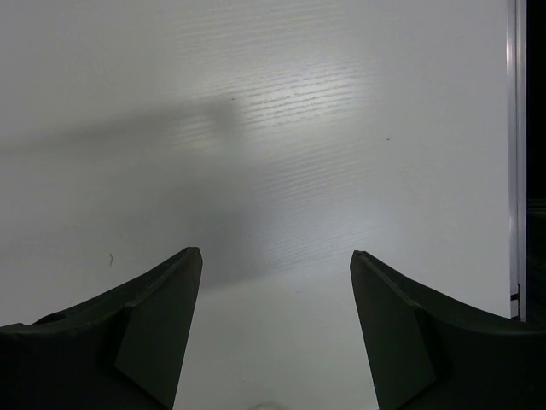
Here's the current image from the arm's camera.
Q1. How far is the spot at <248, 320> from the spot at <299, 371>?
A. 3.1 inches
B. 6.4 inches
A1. A

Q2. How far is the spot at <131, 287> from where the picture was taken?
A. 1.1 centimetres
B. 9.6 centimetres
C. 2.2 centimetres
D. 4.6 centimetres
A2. B

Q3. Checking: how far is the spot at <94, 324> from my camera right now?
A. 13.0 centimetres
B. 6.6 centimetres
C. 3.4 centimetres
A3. B

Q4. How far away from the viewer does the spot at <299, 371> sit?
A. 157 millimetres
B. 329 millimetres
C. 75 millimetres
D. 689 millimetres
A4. B

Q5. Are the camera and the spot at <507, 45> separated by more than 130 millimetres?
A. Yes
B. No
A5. A

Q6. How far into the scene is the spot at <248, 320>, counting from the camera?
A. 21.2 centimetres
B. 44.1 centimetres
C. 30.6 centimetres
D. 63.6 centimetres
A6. C

